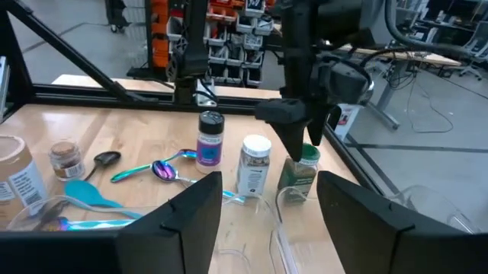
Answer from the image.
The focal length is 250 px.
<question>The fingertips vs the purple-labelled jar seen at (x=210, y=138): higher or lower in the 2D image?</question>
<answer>lower</answer>
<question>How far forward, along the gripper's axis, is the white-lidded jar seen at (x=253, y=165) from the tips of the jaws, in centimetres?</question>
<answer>25.2 cm</answer>
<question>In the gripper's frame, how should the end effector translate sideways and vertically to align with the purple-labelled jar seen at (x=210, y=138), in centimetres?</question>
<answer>7.1 cm to the left / 9.4 cm down</answer>
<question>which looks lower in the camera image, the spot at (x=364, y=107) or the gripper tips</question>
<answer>the gripper tips</answer>
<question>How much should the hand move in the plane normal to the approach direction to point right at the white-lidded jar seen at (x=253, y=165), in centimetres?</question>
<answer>0.2 cm to the right / 12.1 cm down</answer>
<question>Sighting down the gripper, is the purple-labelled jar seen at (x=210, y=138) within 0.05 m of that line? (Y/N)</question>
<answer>N</answer>
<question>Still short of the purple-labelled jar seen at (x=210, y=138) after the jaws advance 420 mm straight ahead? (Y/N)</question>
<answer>N</answer>
